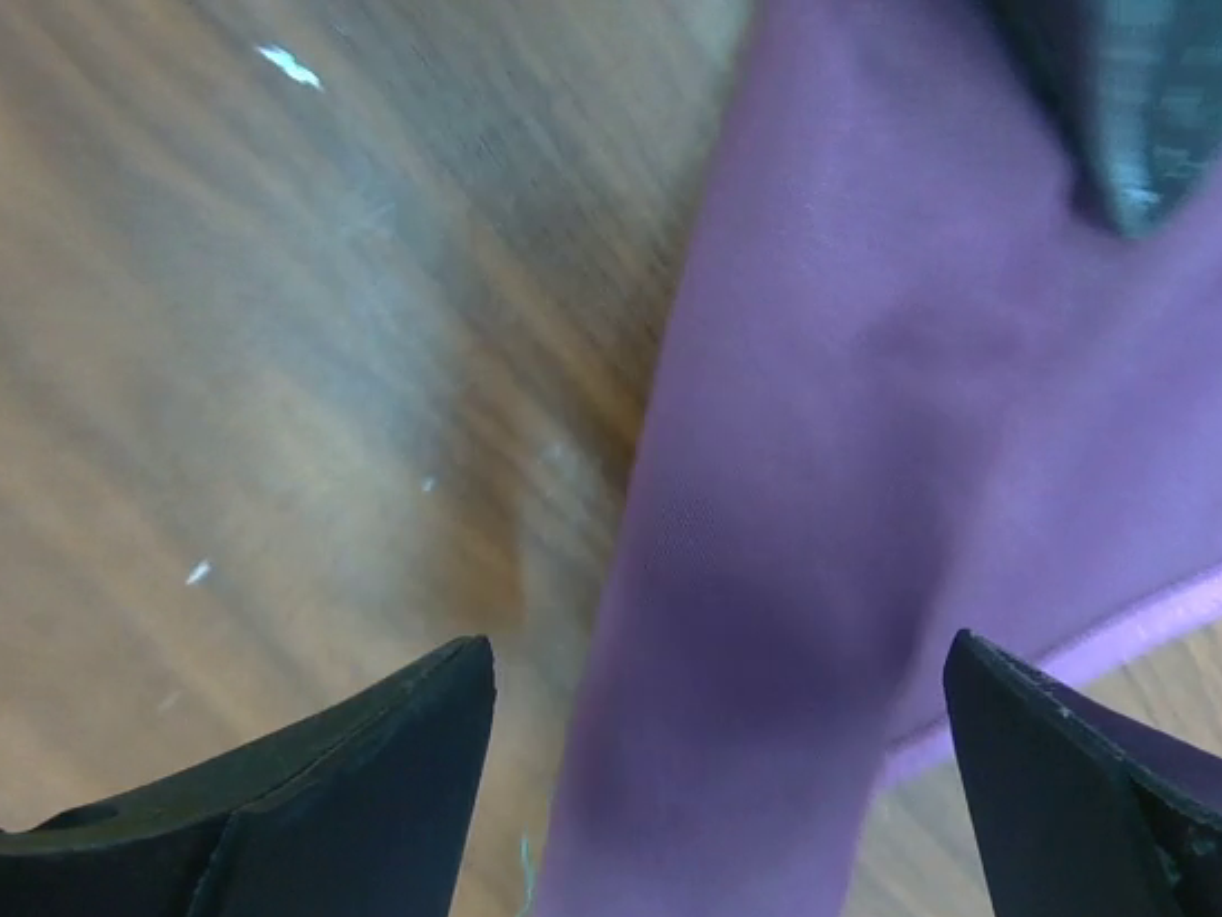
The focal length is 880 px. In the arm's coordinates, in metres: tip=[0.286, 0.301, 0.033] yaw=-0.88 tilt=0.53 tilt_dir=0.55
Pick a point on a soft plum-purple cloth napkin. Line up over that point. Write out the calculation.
Soft plum-purple cloth napkin: pixel (953, 407)
Where the gripper would land: (711, 616)
Offset right in the image ≈ 0.043 m
Offset up in the image ≈ 0.038 m
Image right, in the arm's axes = (cos(yaw), sin(yaw)) = (cos(-0.88), sin(-0.88)) = (0.637, -0.771)
Image up, in the arm's axes = (-sin(yaw), cos(yaw)) = (0.771, 0.637)
Move = offset right × image right + offset up × image up = 0.043 × (0.637, -0.771) + 0.038 × (0.771, 0.637) = (0.057, -0.009) m
Target = tip + move = (0.286, 0.301) + (0.057, -0.009) = (0.343, 0.292) m
Distance to move = √(0.057² + (-0.009)²) = 0.058 m
Lined up already (within 0.02 m)? 0.058 ≥ 0.02, so no
